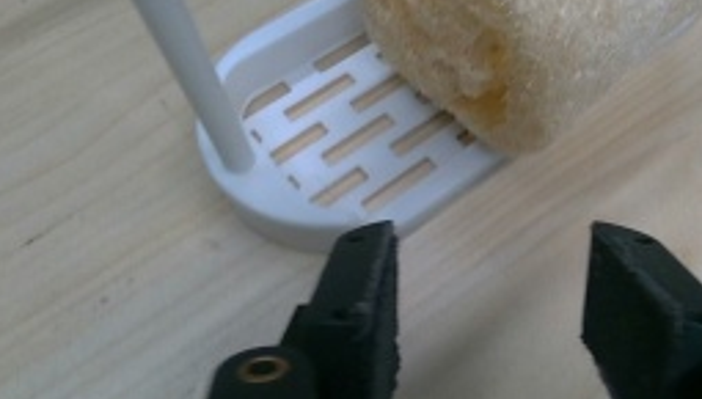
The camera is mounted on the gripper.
Find the real distance, not the image one, between the point at <312, 160> and the point at <571, 273>. Answer in meters. Digits only.
0.073
The point at <130, 31> and the point at <185, 61>: which is further from the camera?
point at <130, 31>
how far away is the point at <474, 155> from the camera in this shot
Answer in meters. Digits only.
0.157
